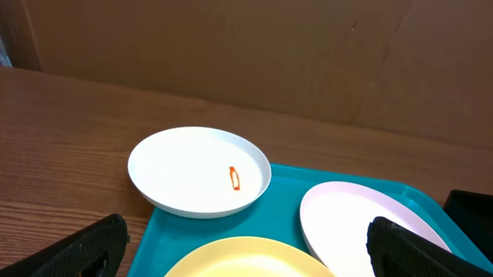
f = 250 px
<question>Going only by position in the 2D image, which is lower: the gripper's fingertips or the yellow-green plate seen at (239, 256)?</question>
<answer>the yellow-green plate seen at (239, 256)</answer>
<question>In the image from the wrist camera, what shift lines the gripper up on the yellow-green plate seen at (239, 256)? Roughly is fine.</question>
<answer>8 millimetres to the left / 146 millimetres down</answer>
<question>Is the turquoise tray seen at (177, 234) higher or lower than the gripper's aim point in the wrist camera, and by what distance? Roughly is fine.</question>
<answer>141 millimetres down</answer>
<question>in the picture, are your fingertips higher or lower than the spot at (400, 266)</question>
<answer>higher</answer>
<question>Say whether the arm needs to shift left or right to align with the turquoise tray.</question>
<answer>left</answer>
